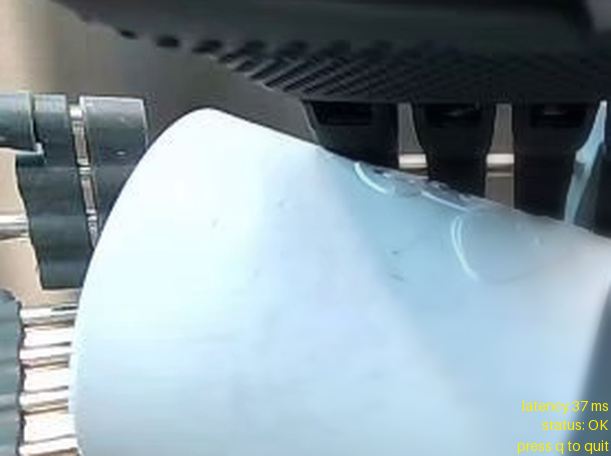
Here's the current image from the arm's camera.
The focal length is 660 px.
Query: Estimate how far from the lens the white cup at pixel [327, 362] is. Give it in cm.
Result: About 8.8 cm
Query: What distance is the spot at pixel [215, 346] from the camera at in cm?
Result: About 9.1 cm
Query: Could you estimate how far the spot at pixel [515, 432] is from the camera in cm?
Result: About 8.3 cm
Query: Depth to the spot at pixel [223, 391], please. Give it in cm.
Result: About 9.1 cm
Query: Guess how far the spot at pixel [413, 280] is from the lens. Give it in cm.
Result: About 9.0 cm
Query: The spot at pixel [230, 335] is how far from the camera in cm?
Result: About 9.1 cm
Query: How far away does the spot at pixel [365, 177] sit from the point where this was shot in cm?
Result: About 9.8 cm
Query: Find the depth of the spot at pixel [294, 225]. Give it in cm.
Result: About 9.4 cm
